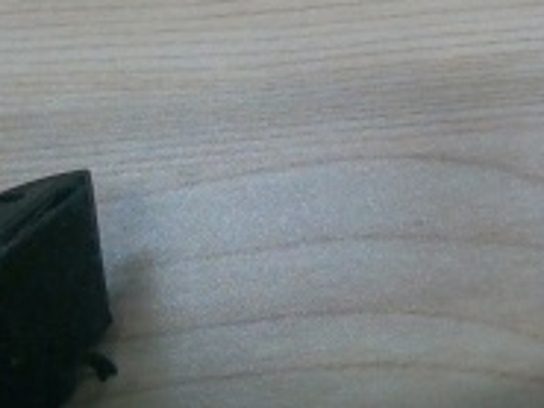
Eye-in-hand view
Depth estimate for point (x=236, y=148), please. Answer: 0.124 m
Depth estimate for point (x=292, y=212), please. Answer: 0.118 m
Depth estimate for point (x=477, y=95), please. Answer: 0.123 m
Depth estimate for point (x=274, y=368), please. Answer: 0.109 m
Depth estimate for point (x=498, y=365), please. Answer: 0.104 m
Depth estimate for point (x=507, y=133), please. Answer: 0.119 m
